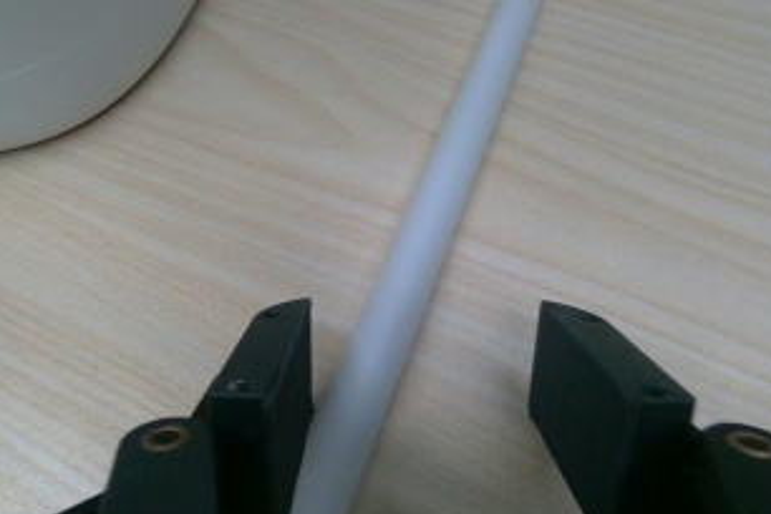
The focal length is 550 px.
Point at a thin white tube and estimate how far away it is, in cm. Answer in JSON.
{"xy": [348, 416], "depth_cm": 10.9}
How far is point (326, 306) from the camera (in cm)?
12.1
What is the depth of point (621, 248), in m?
0.128
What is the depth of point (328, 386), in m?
0.113
